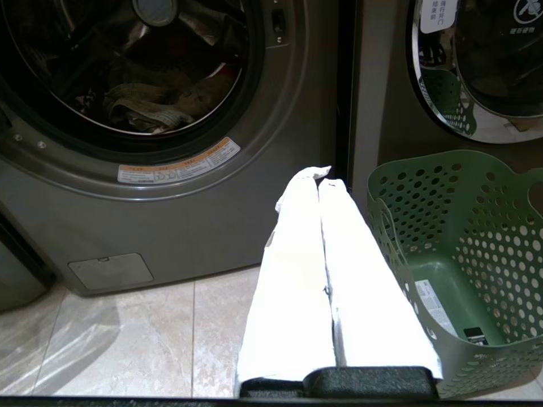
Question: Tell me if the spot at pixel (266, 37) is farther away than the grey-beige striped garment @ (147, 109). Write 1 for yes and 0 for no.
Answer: 0

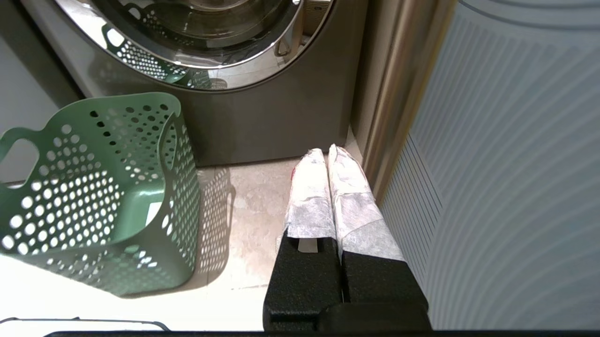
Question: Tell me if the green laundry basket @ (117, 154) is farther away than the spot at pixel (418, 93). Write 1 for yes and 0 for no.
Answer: 1

